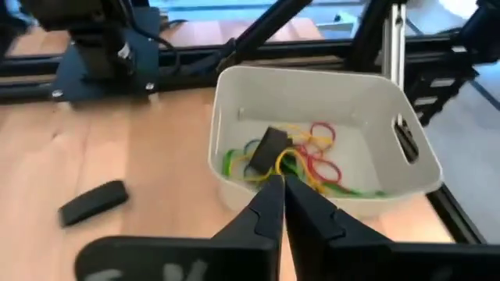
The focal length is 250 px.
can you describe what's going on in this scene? a pale bin sits on a light wooden surface, holding a dark object and some thin, colorful, string-like things. a small black object lies on the surface to the left, and black bars run across the back. part of a dark gripper shows at the bottom of the view.
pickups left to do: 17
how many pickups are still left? 17 pickups
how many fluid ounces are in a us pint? there are 16 us fluid ounces in a us pint.
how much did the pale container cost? there's no way to tell what it cost from this photo.
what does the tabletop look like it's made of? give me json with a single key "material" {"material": "wood"}
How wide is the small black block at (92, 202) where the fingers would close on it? 24 millimetres
